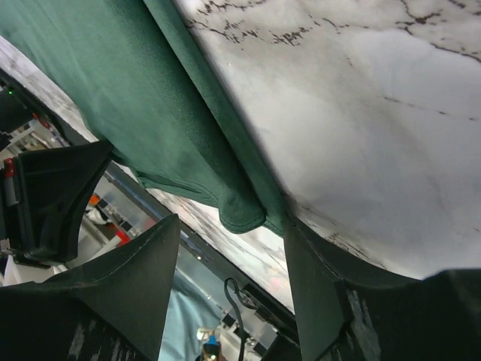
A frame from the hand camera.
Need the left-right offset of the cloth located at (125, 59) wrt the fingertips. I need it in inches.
2.2 in to the left

